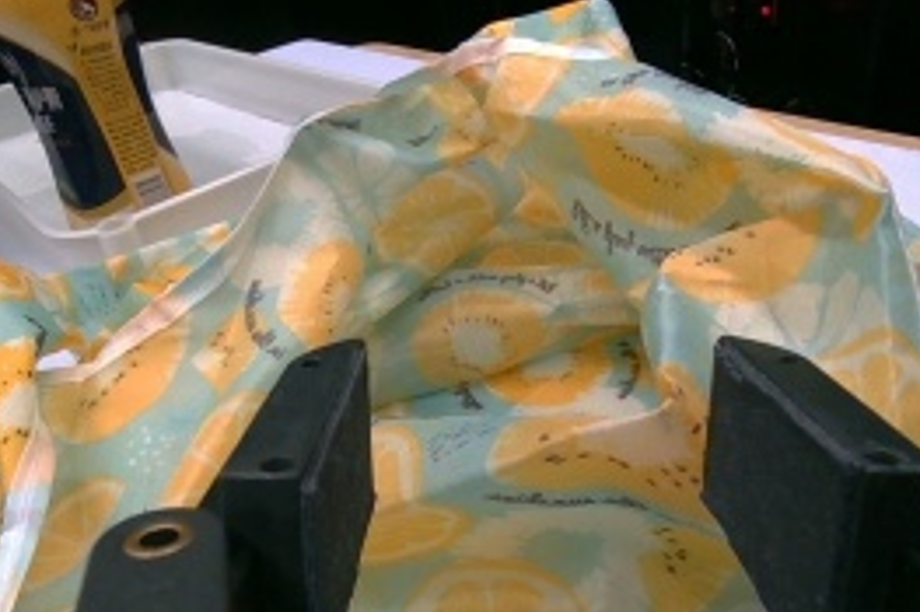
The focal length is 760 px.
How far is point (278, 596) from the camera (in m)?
0.074
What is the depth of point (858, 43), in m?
1.486
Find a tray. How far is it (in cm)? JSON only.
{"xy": [211, 82], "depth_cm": 58.2}
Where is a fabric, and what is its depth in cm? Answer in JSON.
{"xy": [522, 257], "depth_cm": 25.7}
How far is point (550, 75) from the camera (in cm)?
20.8
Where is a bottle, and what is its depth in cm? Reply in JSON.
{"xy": [71, 82], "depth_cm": 32.5}
